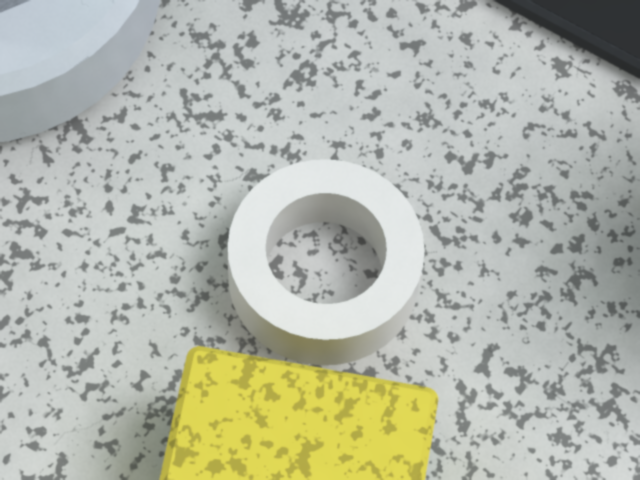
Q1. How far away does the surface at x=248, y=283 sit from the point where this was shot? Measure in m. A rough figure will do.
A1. 0.62 meters

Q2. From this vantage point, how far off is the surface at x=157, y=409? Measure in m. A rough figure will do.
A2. 0.62 meters

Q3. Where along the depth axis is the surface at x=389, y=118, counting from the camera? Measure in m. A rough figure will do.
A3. 0.66 meters

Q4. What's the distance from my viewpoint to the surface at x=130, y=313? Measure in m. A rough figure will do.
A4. 0.63 meters

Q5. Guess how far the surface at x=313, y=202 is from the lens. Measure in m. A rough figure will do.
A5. 0.63 meters

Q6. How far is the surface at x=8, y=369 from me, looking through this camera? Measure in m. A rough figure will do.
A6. 0.63 meters

